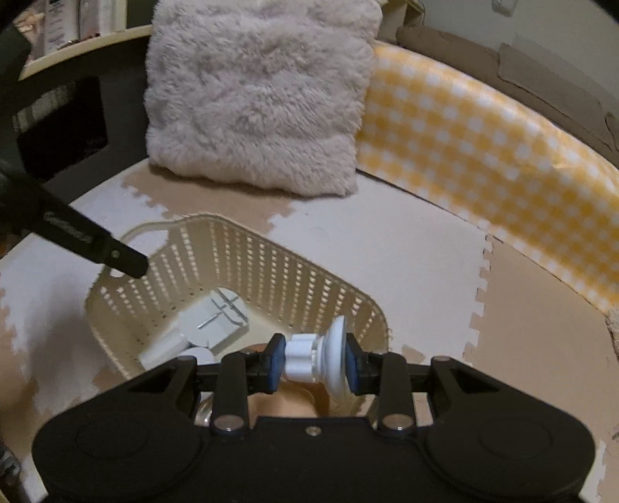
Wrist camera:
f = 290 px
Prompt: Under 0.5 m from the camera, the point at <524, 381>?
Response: yes

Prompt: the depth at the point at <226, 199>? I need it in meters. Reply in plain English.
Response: Around 0.410 m.

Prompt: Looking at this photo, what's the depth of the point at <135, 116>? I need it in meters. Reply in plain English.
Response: The depth is 0.398 m.

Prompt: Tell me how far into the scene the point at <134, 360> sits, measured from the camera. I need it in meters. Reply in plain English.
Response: 0.202 m.

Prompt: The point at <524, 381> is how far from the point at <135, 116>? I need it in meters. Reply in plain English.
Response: ~0.721 m

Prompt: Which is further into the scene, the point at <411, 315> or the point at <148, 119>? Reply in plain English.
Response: The point at <148, 119> is the farther one.

